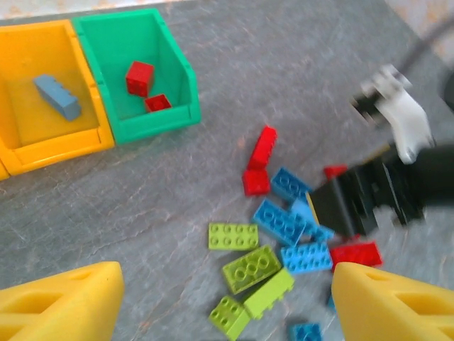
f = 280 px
The horizontal and vertical correction to target the small blue lego at (51, 90) is 23.5 cm left and 0.8 cm up.
The camera's distance to the lime green studded plastic brick at (259, 264) comes out to 33.4 cm.
The lateral offset of the lime green studded plastic brick at (259, 264) from the gripper fingertips is 3.9 cm right.
The approach depth from the fingertips to the small blue lego at (51, 90) is about 30.6 cm.
